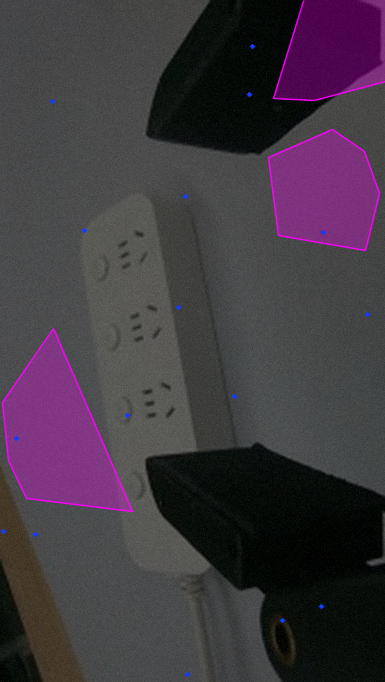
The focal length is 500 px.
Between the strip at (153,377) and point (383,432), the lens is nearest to point (383,432).
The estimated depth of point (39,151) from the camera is 397 millimeters.
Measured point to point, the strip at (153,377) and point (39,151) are 238 millimeters apart.
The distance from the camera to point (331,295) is 231 millimeters.
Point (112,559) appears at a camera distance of 341 millimeters.
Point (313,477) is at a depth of 93 millimeters.
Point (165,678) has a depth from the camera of 308 millimeters.
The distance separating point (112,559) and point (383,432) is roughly 217 millimeters.
